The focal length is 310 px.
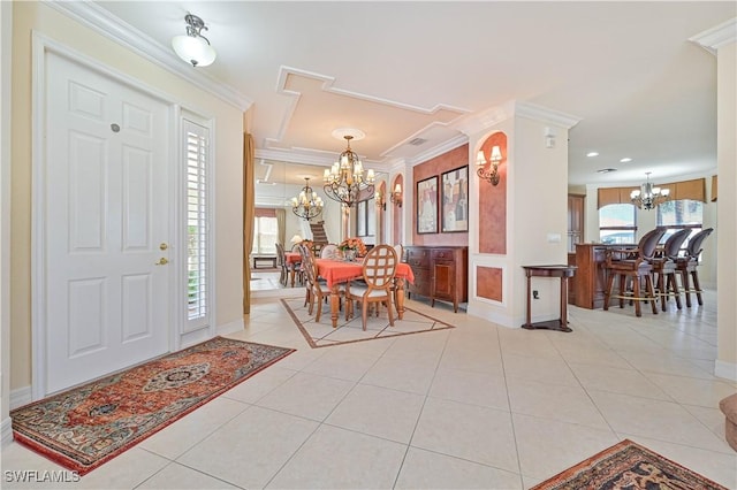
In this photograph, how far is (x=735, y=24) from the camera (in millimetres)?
2271

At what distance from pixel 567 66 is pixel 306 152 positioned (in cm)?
412

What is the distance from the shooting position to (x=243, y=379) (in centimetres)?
227

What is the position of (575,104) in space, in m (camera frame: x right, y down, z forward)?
(2.45, -1.67, 3.64)

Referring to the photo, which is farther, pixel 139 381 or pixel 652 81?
pixel 652 81

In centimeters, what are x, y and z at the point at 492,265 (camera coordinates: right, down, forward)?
(163, 27, 405)

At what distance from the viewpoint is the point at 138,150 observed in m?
2.51

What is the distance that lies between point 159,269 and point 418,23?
2900mm

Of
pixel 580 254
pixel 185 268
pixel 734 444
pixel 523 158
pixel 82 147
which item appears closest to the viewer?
pixel 734 444

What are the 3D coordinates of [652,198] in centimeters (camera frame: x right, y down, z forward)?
(645, -106, 699)

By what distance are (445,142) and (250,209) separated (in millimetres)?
3251

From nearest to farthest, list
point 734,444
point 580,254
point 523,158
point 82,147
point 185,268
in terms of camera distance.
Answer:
point 734,444 → point 82,147 → point 185,268 → point 523,158 → point 580,254

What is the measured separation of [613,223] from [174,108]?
10479 mm

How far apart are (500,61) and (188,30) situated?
256 cm

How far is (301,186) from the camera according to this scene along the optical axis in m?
6.20

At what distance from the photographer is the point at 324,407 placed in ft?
6.17

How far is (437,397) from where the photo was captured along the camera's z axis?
201 cm

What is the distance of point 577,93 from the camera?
3381mm

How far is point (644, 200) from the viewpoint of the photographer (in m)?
7.02

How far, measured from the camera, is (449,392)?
207 cm

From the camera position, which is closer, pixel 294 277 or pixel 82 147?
pixel 82 147

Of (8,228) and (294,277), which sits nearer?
(8,228)

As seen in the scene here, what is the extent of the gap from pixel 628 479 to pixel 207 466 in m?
1.84
